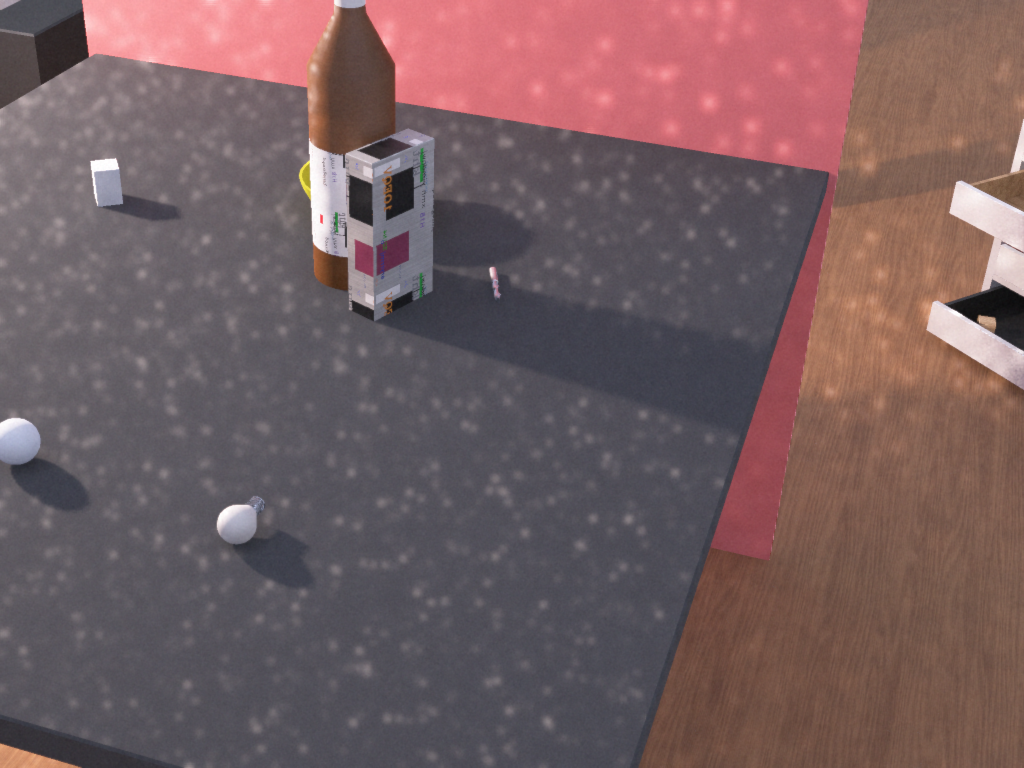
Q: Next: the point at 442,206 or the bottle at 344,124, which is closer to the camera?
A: The bottle at 344,124
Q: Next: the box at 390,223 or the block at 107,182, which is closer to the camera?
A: The box
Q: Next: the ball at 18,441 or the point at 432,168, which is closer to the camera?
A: The ball at 18,441
